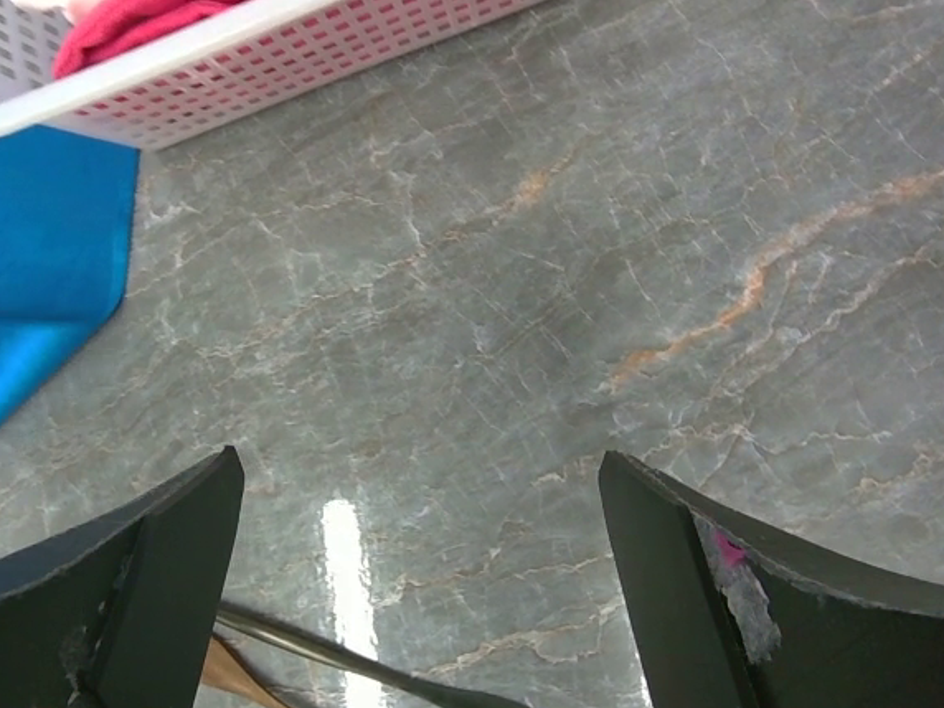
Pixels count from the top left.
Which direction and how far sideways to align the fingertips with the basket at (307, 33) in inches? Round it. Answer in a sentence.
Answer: Relative to the jaws, the side-to-side position of the basket at (307, 33) is 2 inches left.
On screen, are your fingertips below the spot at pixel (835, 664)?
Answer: No.
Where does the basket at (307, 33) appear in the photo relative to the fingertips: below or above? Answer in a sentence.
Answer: In the photo, the basket at (307, 33) is above the fingertips.
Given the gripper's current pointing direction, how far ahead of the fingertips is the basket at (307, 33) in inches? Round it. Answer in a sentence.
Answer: Counting only the direction the gripper points, the basket at (307, 33) is ahead of the jaw tips by 8 inches.
